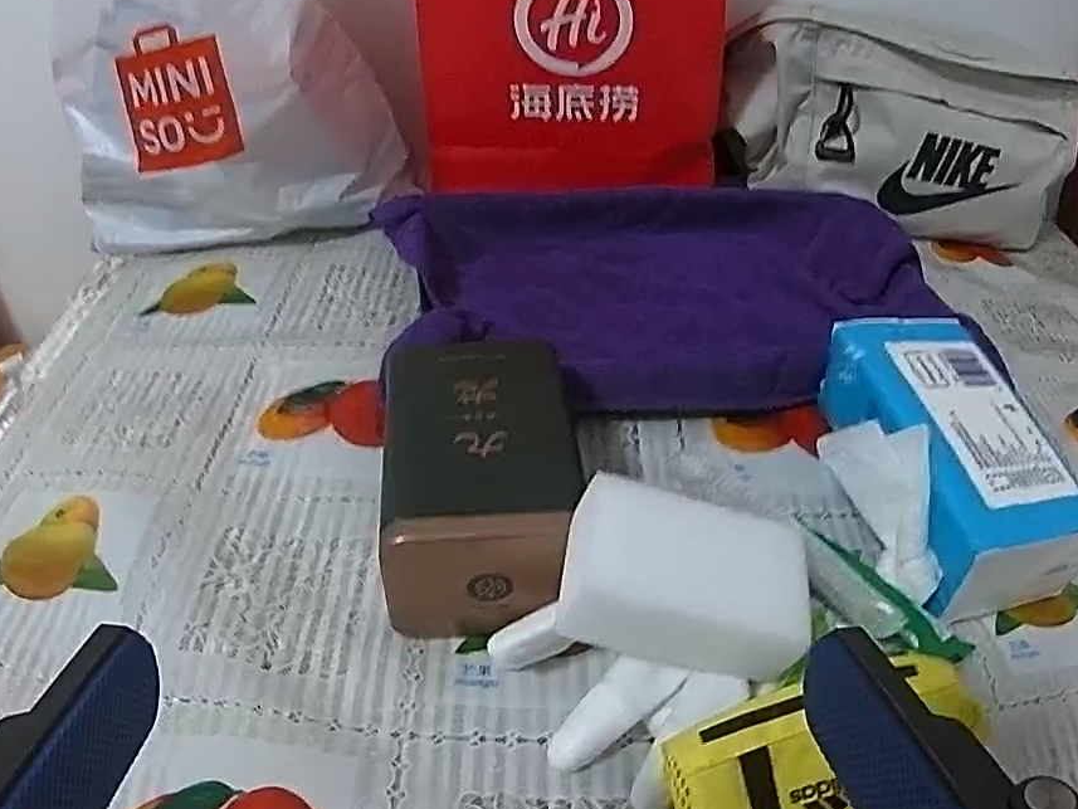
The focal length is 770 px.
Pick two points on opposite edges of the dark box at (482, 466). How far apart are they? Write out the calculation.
Real span ≈ 13.4 cm
Opposite edges: (478, 638), (486, 340)
Apparent span = √((486 - 478)² + (638 - 340)²) = 298 px
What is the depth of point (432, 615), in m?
0.300
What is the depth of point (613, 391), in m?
0.390
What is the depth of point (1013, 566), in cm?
27.3
